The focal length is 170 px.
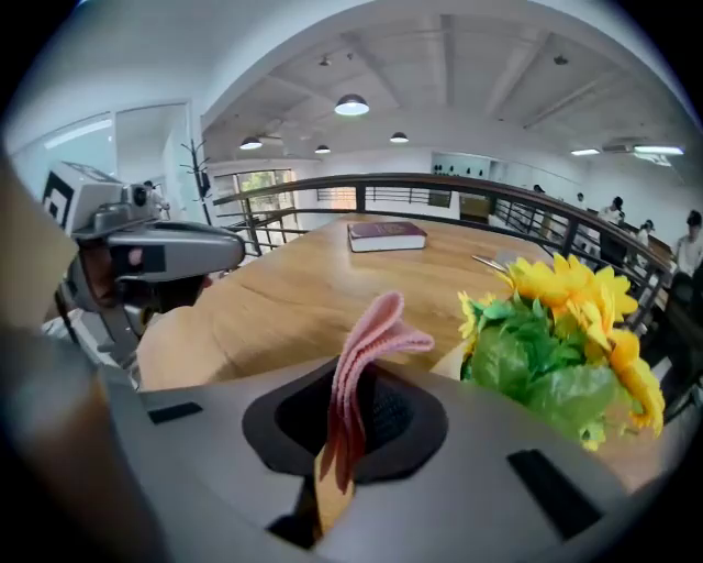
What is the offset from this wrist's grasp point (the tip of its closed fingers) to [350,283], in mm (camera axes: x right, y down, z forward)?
(2, -38, 233)

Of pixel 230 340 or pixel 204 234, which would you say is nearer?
pixel 204 234

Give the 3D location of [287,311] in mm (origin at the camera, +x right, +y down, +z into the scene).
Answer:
(-114, 62, 273)

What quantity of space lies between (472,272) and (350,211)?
0.867 metres

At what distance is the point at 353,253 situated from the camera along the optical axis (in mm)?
457

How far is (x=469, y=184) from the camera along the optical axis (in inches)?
25.10

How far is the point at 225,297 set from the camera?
12.17 inches

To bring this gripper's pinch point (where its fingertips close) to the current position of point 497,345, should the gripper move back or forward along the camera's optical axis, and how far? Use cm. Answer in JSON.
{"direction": "back", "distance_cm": 2.3}

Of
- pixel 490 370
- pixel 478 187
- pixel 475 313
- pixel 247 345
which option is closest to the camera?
pixel 490 370

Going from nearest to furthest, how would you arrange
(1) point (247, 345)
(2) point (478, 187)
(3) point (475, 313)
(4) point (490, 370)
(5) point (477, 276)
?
1. (4) point (490, 370)
2. (3) point (475, 313)
3. (1) point (247, 345)
4. (5) point (477, 276)
5. (2) point (478, 187)

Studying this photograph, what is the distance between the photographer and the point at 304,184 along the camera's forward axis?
3.513 ft

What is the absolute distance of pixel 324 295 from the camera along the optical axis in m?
0.310

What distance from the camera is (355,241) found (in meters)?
0.442

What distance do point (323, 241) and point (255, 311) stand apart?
0.336m

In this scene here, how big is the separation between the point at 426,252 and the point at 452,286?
16.4 centimetres

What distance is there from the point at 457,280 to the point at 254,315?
1.340 ft

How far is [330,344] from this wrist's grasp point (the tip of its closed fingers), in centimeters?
12.0

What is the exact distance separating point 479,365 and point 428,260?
0.356m

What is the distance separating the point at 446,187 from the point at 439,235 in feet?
1.157

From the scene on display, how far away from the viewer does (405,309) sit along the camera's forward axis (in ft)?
0.878

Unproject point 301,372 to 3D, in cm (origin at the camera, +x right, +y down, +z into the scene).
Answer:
(-2.8, 5.2, 8.0)

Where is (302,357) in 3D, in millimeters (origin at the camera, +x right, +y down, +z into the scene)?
(-66, 107, 199)

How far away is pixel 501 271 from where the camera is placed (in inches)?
13.67

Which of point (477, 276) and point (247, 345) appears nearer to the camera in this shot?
point (247, 345)

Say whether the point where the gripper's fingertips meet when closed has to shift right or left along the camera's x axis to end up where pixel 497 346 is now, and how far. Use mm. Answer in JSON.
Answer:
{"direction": "right", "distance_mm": 100}

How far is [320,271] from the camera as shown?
15.13 inches

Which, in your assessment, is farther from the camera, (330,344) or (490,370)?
(330,344)
